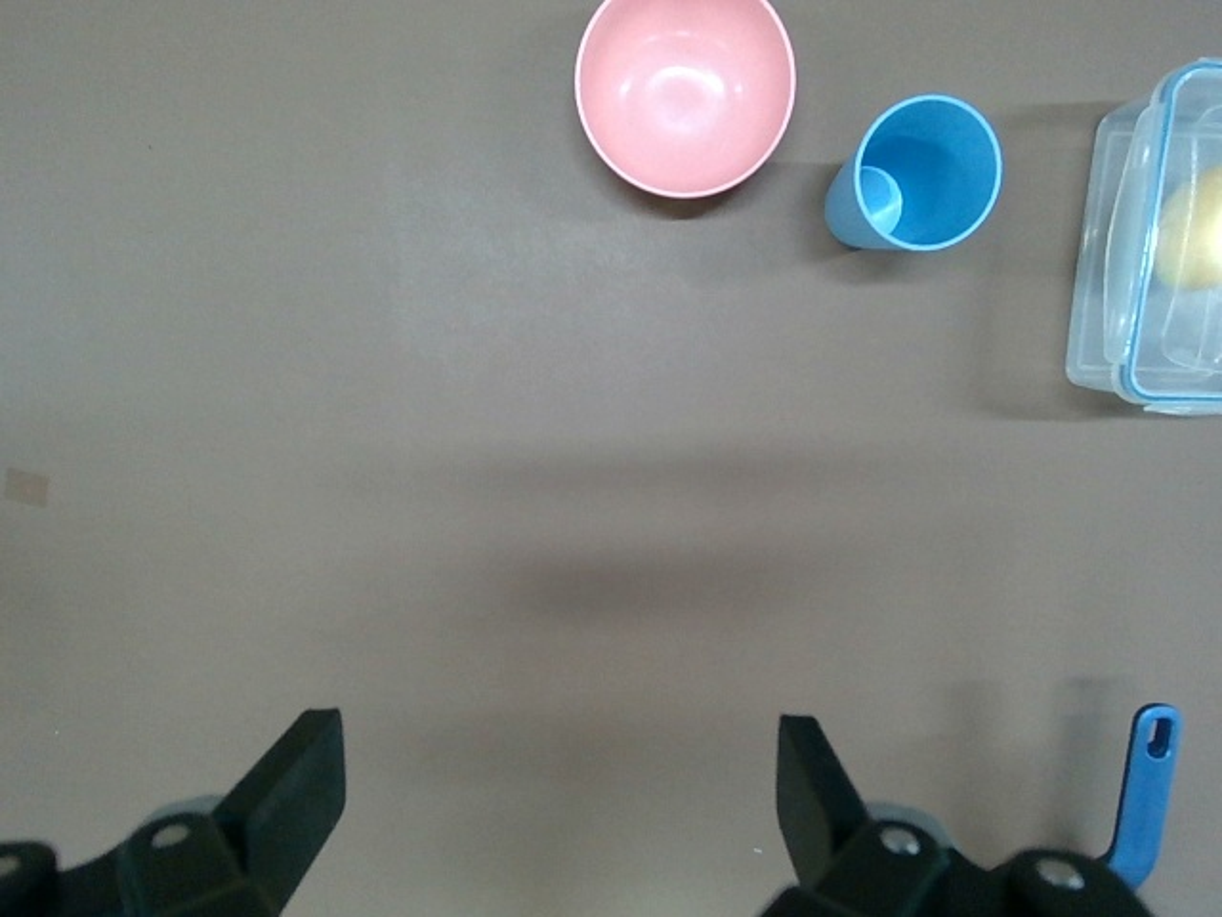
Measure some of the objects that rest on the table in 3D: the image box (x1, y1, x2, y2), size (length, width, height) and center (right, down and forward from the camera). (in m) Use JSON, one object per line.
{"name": "blue plastic cup", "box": [825, 96, 1002, 252], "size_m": [0.084, 0.078, 0.102], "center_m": [0.178, -0.170, 0.462]}

